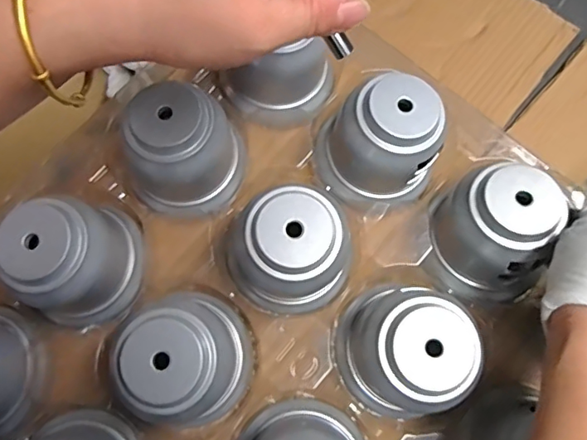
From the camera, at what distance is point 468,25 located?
0.562m

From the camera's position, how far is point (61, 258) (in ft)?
1.035

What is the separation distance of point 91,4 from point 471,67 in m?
0.446

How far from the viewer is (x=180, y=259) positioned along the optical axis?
1.329 ft

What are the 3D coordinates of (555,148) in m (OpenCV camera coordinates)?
(0.256, -0.070, 0.530)

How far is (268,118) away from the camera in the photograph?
425 millimetres

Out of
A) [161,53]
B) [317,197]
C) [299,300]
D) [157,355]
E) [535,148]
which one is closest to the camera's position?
[161,53]

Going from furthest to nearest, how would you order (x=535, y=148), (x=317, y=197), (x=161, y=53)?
(x=535, y=148) > (x=317, y=197) > (x=161, y=53)

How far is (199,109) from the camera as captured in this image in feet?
1.121

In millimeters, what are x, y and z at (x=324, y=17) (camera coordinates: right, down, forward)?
(13, -84, 220)

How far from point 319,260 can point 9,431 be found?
0.248 metres

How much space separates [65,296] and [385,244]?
0.750 feet

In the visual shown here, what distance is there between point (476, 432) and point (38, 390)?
301 mm

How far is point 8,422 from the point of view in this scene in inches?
14.27

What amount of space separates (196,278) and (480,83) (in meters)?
0.356

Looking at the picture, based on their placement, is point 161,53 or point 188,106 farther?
point 188,106

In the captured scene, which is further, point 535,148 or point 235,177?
point 535,148

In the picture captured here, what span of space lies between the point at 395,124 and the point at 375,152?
0.028 meters

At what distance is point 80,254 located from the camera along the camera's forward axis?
322 mm

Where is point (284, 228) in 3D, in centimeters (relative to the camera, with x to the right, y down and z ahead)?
(-0.5, 0.5, 31.9)

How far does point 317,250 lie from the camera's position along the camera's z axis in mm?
319

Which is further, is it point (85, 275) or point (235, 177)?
point (235, 177)

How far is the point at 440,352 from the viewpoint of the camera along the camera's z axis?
0.303 m
